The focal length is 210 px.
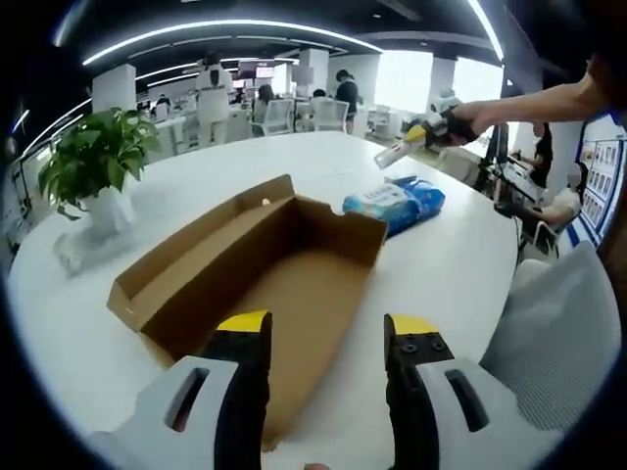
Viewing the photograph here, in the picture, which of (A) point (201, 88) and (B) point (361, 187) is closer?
(B) point (361, 187)

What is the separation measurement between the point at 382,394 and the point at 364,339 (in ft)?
0.26

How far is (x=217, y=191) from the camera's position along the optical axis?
19.91 inches

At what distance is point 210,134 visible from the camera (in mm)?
2182

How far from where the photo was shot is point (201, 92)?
1.77m

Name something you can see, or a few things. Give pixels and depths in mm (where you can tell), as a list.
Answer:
- blue wipe packs [397,203]: 381 mm
- open brown cardboard shoe box [265,259]: 300 mm
- grey mesh chair [549,333]
- white table [451,264]: 344 mm
- potted plant [93,162]

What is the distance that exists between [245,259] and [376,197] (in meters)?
0.27

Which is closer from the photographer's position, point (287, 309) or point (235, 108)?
point (287, 309)

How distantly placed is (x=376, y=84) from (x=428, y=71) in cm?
160.8

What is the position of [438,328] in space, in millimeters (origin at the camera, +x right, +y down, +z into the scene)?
(167, 146, 239)

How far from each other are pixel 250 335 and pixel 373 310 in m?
0.22

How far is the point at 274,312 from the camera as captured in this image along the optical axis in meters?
0.25

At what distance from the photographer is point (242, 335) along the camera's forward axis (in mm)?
80

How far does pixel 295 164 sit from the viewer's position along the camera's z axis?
0.69m

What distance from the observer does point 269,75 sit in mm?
2682

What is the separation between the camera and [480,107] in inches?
11.21

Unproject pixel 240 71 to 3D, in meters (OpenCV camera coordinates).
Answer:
(-1.289, -2.444, 2.399)
